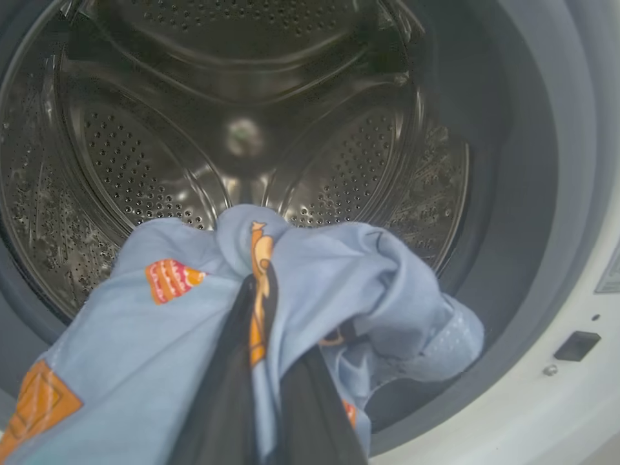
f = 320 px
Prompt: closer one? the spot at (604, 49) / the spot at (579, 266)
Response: The spot at (604, 49) is in front.

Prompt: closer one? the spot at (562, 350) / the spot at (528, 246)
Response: The spot at (528, 246) is in front.

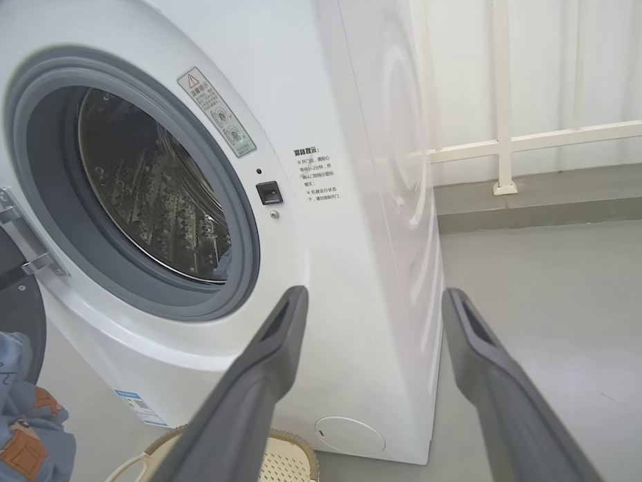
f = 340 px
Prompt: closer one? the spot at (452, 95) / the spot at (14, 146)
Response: The spot at (14, 146) is in front.

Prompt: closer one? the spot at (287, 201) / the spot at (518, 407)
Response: The spot at (518, 407) is in front.

